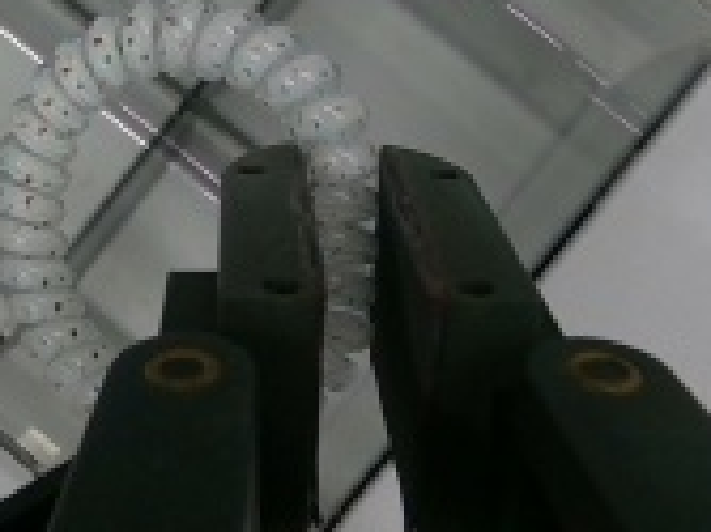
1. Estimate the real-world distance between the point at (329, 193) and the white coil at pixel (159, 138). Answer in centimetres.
about 8.7 centimetres
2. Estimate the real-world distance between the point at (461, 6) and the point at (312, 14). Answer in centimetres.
about 2.9 centimetres
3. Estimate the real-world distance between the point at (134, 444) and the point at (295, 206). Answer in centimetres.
about 3.6 centimetres
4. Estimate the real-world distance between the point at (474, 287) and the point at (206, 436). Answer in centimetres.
about 2.8 centimetres
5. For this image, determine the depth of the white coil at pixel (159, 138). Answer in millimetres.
about 181 millimetres
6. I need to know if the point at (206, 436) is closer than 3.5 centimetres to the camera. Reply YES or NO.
NO
